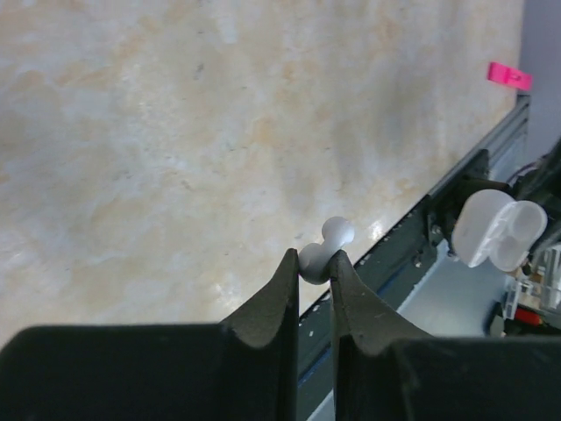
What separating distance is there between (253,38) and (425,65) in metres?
0.237

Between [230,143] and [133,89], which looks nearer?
[133,89]

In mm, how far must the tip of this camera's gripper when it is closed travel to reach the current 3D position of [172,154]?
127

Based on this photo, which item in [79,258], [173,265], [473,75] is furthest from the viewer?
[473,75]

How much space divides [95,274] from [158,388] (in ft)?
0.689

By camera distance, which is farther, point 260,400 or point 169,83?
point 169,83

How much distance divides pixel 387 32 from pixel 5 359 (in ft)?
1.236

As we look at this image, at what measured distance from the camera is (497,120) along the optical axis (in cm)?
59.2

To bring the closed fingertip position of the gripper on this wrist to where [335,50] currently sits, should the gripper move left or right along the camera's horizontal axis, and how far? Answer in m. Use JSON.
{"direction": "right", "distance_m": 0.030}

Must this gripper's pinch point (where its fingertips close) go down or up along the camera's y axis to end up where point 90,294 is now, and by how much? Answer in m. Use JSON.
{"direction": "down", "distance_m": 0.027}

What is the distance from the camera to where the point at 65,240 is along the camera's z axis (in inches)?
8.08

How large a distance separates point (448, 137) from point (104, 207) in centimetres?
42.7

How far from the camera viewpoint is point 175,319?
26.2cm

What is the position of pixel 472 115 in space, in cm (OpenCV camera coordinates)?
(27.7, -13.7, 51.9)

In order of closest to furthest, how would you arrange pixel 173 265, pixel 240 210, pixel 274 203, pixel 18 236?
pixel 18 236
pixel 173 265
pixel 240 210
pixel 274 203

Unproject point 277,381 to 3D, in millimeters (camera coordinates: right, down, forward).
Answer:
(0, 28, 61)

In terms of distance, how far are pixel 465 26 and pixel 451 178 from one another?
0.193m

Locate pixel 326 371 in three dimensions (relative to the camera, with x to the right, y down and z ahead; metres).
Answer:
(0.049, 0.170, 0.396)

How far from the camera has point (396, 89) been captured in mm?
375

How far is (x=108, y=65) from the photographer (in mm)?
198

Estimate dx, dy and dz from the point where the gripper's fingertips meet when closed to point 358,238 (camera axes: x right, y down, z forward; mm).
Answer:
(68, 10, 244)

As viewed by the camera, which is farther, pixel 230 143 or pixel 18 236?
pixel 230 143

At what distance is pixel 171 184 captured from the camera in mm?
237

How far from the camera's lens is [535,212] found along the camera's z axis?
0.742 feet

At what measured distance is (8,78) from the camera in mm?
174

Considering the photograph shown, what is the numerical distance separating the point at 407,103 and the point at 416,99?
0.072ft

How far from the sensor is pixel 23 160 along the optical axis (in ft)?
0.606
